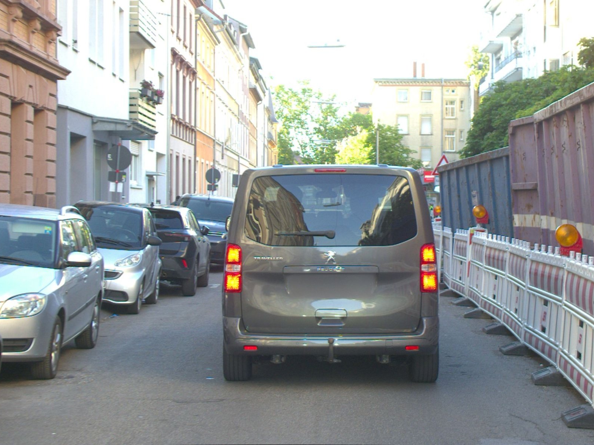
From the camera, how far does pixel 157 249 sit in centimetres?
1881

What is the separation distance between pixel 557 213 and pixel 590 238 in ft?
9.23

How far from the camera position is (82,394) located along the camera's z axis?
10505 mm

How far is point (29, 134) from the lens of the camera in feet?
77.8

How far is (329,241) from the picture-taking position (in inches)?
397

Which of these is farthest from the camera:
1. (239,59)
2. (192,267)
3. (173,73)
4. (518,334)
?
(239,59)

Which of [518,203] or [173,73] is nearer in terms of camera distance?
[518,203]

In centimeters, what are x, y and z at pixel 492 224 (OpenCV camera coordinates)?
(306, 4, 1997)

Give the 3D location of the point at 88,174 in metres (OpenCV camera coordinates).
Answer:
(-4.79, -1.09, 29.18)

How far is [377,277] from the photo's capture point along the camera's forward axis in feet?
33.2

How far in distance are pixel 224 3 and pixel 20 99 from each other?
47.9 meters

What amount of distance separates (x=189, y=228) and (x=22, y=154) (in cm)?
406

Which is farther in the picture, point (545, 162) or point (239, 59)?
point (239, 59)

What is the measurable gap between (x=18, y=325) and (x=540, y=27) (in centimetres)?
5413

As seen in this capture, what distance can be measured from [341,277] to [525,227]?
6.73 m

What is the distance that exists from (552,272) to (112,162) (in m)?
20.9

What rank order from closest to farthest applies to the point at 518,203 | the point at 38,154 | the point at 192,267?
the point at 518,203 < the point at 192,267 < the point at 38,154

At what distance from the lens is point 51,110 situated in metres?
25.2

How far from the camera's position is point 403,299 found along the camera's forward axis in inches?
399

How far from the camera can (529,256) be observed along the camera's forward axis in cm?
1429

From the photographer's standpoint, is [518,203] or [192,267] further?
[192,267]

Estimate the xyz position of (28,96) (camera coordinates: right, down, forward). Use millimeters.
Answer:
(-4873, -2276, 23023)

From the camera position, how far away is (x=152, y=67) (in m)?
42.1
